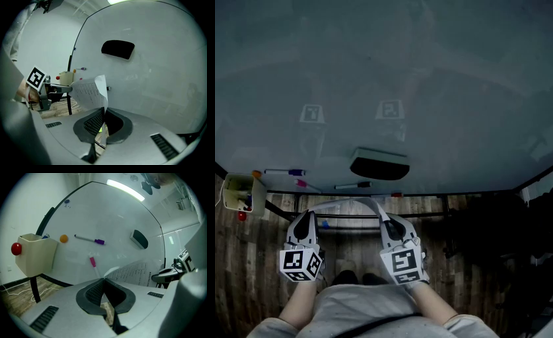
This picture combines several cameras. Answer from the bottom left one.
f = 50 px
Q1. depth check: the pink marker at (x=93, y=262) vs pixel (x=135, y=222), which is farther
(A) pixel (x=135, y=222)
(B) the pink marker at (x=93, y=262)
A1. (A) pixel (x=135, y=222)

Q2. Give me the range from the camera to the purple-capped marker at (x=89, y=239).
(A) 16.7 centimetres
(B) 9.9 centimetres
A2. (A) 16.7 centimetres

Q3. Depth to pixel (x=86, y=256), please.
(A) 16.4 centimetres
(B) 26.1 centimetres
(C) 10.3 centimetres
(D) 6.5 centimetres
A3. (A) 16.4 centimetres

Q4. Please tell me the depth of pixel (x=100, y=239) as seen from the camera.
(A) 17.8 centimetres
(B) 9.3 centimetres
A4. (A) 17.8 centimetres

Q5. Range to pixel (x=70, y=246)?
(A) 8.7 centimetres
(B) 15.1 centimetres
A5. (B) 15.1 centimetres

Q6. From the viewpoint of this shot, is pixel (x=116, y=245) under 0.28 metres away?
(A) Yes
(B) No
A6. (A) Yes

